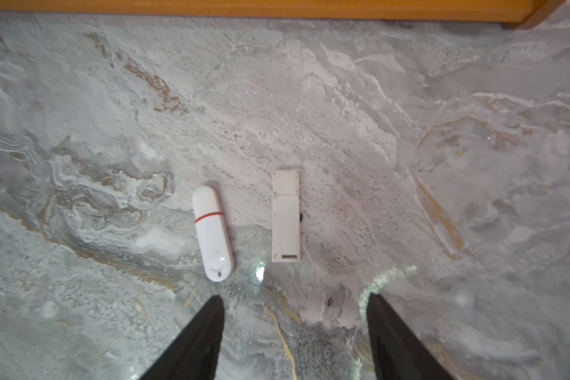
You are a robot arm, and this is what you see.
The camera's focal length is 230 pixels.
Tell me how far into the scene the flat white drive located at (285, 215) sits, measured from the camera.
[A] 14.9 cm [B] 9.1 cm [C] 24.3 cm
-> [A] 14.9 cm
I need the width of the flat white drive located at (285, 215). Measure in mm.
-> 19 mm
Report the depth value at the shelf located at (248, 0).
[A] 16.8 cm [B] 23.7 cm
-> [A] 16.8 cm
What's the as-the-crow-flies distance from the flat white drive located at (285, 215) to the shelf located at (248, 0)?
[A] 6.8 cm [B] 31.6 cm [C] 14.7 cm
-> [C] 14.7 cm
